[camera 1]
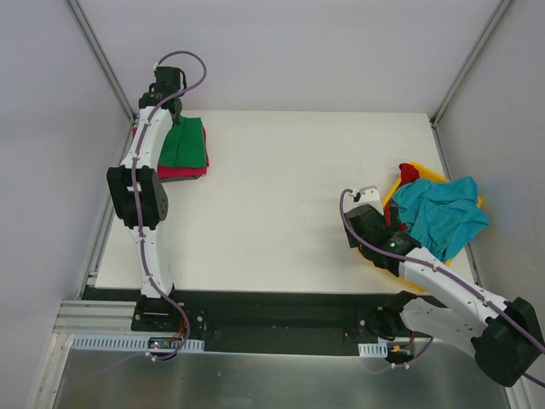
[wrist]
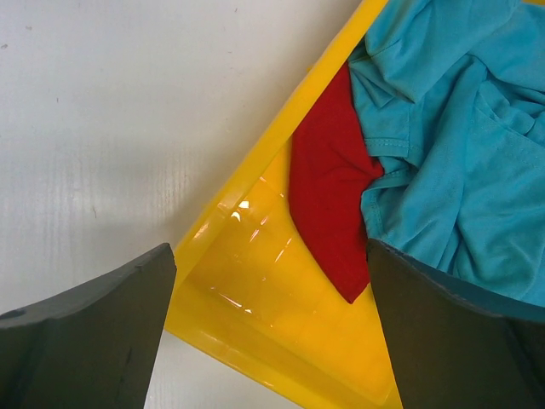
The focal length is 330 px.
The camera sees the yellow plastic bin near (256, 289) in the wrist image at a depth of 24 cm.
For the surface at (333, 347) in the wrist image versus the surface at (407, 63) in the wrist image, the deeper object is the surface at (333, 347) in the wrist image.
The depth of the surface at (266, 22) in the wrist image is 25 cm.
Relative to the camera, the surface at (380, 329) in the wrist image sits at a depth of 28 cm.
